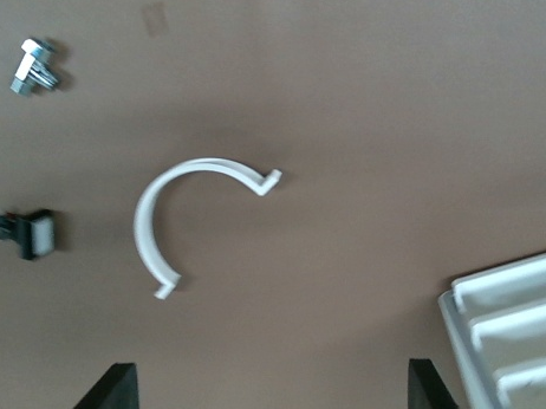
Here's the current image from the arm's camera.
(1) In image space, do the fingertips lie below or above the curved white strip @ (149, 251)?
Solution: Below.
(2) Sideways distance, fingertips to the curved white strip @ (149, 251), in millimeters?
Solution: 161 millimeters to the left.
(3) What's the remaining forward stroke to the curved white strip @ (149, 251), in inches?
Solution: Approximately 13.4 inches.
